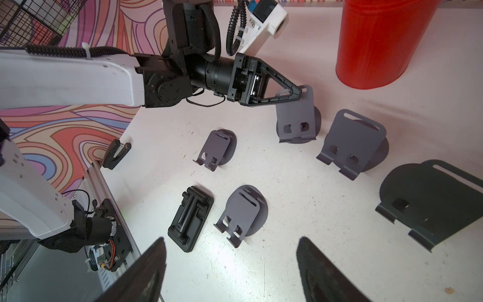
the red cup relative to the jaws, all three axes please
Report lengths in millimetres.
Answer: right: 187; up: 123; forward: 195
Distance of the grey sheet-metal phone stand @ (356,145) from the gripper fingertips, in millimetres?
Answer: 224
